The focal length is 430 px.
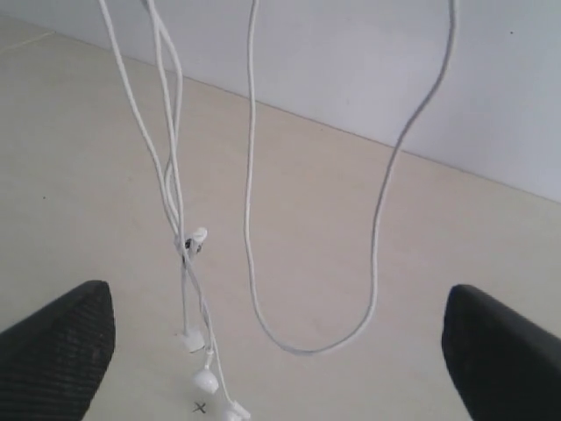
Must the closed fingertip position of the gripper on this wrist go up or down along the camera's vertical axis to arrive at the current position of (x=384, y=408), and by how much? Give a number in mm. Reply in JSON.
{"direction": "down", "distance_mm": 123}

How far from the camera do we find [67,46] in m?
0.760

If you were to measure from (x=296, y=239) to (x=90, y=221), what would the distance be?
0.212 meters

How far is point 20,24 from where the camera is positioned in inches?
32.86

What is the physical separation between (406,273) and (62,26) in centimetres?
74.9

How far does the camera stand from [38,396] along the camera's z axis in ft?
0.230

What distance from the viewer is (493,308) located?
94 millimetres

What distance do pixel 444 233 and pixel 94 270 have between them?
342 millimetres

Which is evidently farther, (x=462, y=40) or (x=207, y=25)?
(x=207, y=25)

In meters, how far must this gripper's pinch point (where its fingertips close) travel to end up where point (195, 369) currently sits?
0.244

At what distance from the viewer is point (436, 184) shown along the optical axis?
0.498m

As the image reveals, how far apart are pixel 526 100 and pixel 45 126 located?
57.1 centimetres

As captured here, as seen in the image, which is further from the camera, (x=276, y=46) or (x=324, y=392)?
(x=276, y=46)

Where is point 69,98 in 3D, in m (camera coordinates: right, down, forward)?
(-0.302, -0.137, 0.630)

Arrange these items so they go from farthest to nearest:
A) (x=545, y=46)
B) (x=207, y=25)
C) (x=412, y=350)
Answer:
(x=207, y=25) → (x=545, y=46) → (x=412, y=350)

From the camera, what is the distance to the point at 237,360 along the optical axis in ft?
1.109

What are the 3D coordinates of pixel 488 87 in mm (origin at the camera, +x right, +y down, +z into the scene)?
(215, -109, 447)

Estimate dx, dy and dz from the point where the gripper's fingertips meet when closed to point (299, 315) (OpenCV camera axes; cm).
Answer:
(1.8, 7.2, 24.9)

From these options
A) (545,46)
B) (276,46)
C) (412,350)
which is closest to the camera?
(412,350)

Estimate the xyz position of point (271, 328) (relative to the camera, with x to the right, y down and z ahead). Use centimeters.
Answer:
(-0.6, 11.2, 35.9)

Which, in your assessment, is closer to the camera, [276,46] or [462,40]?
[462,40]

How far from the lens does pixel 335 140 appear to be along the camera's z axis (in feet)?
1.837

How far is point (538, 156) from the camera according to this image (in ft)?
1.505

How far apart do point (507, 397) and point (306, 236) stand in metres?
0.360

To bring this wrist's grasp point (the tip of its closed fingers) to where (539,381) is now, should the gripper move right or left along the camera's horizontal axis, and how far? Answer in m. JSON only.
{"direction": "right", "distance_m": 0.043}

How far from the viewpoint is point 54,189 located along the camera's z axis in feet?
1.583

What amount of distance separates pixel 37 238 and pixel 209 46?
351 millimetres
